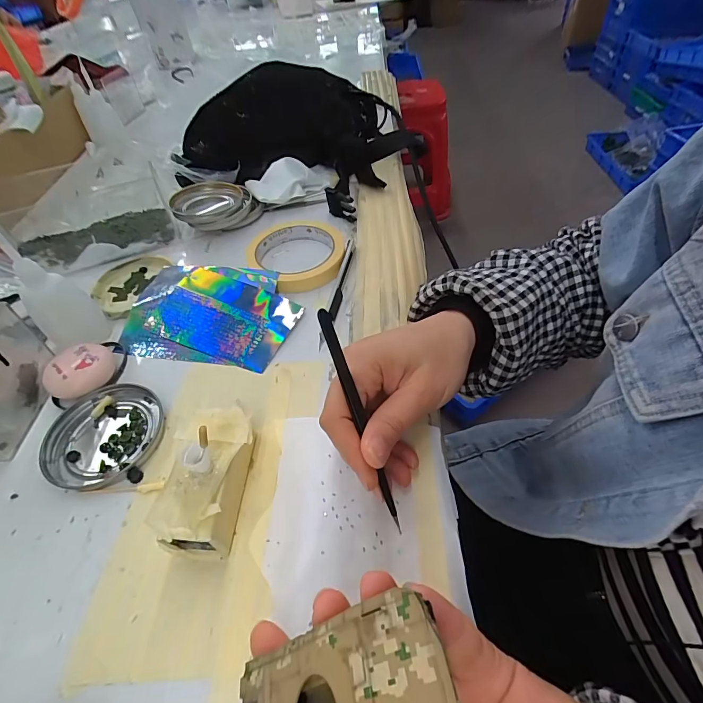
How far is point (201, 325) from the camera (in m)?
0.335
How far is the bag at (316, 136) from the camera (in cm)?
49.2
